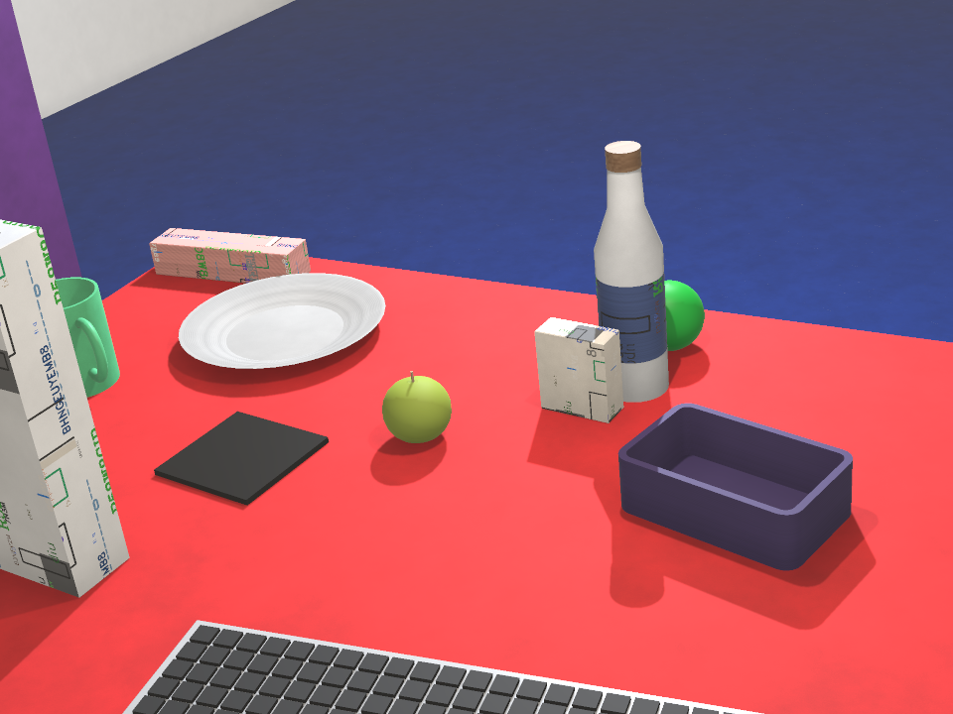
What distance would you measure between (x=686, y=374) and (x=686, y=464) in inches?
6.16

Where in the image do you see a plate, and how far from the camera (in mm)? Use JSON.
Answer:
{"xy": [281, 320], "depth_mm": 1486}

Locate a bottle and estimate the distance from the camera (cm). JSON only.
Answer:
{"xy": [632, 277], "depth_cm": 121.7}

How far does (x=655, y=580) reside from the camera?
104.8 cm

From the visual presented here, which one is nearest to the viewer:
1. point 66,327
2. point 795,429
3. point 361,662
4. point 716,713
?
point 716,713

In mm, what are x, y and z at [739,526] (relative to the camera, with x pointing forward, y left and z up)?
(1052, -194, -125)

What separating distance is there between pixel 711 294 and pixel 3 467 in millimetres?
1976

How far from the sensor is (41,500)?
3.492ft

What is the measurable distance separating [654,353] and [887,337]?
9.48 inches

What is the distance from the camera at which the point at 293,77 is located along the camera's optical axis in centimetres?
446.5

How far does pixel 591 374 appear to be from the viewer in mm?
1233

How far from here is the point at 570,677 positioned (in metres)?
0.96

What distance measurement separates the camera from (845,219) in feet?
10.19

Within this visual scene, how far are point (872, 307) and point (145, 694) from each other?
2.04 metres

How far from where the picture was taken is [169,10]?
4.76 m

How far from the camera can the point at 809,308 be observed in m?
2.76

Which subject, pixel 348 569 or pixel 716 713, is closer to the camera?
pixel 716 713

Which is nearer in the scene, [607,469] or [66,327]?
[66,327]

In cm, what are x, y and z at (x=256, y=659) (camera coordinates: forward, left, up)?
(98.8, 15.3, -21.0)
